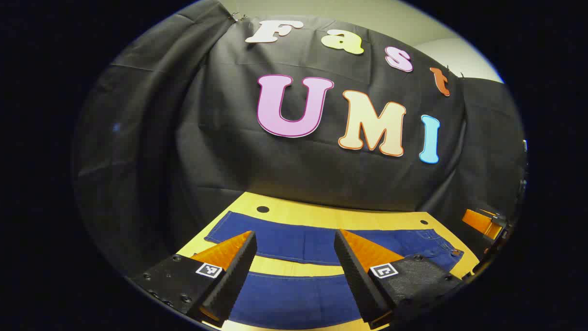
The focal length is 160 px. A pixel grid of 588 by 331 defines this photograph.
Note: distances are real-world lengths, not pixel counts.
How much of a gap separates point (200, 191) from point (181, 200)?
5.30 inches

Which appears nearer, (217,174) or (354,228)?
(354,228)

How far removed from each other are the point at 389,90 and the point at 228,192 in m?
0.935

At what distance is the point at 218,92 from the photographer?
1.913 ft

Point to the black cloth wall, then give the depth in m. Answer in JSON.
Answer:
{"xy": [298, 165], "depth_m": 0.643}

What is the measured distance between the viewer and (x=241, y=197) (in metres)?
0.649

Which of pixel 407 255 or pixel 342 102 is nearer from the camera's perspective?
pixel 407 255

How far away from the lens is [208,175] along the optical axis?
65.8cm

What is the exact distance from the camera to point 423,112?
51.6 cm

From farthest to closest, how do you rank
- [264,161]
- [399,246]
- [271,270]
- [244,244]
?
[264,161]
[399,246]
[271,270]
[244,244]

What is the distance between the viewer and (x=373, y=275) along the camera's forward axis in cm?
5.5

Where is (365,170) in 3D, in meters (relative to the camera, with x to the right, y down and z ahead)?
(0.303, 0.022, 0.610)

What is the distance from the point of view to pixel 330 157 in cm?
61.4

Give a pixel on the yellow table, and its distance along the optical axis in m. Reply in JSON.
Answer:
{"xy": [327, 214], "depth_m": 0.605}

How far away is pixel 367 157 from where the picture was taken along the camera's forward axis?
23.40 inches

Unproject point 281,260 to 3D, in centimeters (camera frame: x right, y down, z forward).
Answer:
(-3.4, 26.7, 31.5)

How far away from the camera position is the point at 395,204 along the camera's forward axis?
2.047ft

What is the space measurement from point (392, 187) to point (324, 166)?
0.353 m

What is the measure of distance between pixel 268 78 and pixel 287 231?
0.682 meters
